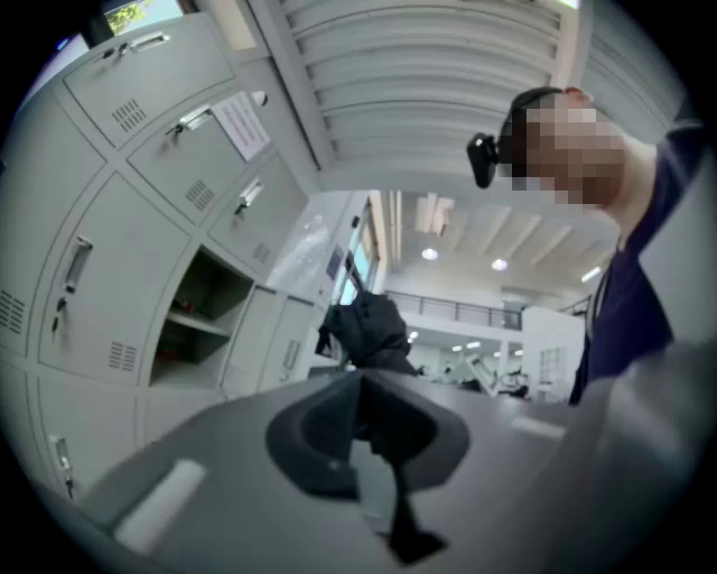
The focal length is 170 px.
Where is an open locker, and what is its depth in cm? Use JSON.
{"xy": [203, 308], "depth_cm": 65.1}
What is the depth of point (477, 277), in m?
5.160
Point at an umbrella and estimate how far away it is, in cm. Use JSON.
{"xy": [364, 329], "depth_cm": 20.0}
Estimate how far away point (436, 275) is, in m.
5.599
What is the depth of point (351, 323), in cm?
21.1
